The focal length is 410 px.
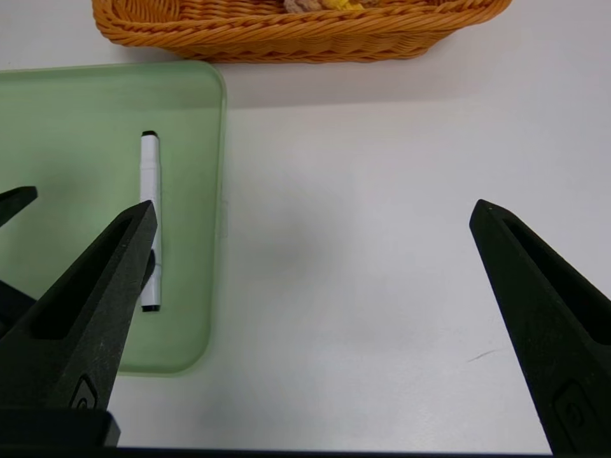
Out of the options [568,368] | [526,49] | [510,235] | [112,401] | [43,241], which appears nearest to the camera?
[568,368]

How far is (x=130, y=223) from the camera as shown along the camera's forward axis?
0.10m

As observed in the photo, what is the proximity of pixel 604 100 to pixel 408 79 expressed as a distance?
0.508 ft

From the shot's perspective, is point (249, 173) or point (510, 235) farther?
point (249, 173)

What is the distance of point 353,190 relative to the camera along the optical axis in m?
0.34

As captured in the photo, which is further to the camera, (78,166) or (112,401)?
(78,166)

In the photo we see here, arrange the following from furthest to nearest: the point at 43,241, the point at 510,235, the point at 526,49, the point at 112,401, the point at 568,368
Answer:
the point at 526,49, the point at 43,241, the point at 112,401, the point at 510,235, the point at 568,368

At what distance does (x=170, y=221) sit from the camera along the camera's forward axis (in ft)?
1.11

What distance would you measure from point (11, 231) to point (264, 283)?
231 mm

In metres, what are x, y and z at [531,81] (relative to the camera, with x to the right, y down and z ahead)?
(0.187, -0.123, 0.356)

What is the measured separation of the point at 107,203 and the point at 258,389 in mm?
201

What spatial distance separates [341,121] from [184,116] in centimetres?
13.8

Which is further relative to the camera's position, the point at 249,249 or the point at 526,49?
the point at 526,49

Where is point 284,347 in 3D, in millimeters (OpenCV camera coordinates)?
(-17, 91, 314)

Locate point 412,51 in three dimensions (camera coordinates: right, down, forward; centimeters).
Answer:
(8.7, -14.6, 34.6)

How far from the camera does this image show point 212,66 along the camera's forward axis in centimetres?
35.9

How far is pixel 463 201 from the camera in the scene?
0.33m

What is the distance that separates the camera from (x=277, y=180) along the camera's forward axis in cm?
34.6

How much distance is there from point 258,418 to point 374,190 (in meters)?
0.20

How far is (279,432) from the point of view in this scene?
300 mm

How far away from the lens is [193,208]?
1.119ft

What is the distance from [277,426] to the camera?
0.988ft

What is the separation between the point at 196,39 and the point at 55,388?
0.27 meters
